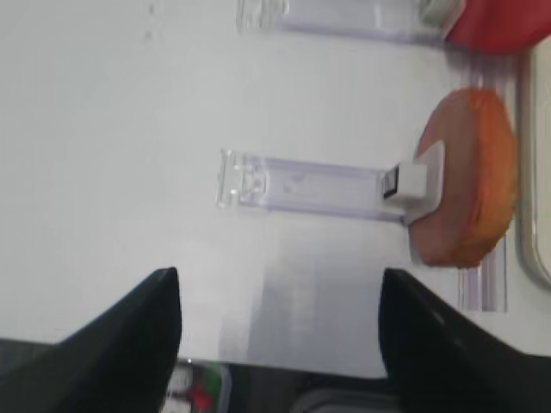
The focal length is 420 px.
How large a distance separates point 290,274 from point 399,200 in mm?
84

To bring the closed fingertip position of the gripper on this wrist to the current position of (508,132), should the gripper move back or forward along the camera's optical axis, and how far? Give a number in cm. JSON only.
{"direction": "forward", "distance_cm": 7.5}

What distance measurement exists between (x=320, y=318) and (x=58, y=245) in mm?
176

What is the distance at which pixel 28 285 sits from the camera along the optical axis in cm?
27.1

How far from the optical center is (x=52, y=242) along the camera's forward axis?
276mm

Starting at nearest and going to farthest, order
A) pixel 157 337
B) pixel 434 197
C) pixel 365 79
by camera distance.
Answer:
1. pixel 157 337
2. pixel 434 197
3. pixel 365 79

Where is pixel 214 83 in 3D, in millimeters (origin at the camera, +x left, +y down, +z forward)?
(44, -73, 300)

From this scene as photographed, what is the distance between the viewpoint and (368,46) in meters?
0.308

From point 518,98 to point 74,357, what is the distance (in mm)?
322

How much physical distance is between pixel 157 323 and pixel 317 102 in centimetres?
22.7

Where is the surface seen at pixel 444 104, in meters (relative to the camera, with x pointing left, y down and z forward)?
(-0.094, -0.046, 0.237)

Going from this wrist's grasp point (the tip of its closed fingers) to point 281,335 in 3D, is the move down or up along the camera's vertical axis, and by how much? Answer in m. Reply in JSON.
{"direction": "down", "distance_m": 0.067}

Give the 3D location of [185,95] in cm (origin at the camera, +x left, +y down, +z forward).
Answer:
(6.4, -6.4, 29.8)

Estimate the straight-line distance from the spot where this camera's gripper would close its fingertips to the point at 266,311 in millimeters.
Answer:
159

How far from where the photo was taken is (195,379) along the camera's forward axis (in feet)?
0.869

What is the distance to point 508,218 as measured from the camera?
0.191m

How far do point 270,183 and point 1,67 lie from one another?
20.6 cm

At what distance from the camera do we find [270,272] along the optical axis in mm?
276

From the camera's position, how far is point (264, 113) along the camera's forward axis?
0.974 ft

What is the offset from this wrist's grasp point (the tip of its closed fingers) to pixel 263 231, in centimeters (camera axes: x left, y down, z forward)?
(0.9, 0.1, 16.0)

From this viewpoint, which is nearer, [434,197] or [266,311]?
[434,197]

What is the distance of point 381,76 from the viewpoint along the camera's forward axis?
0.304 metres

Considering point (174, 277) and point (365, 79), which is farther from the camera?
point (365, 79)

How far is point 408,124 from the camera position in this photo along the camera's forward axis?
298 mm

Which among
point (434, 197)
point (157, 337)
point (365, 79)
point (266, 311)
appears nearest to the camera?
point (157, 337)

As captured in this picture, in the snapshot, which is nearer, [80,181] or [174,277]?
[174,277]

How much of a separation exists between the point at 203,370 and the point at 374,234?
0.458 feet
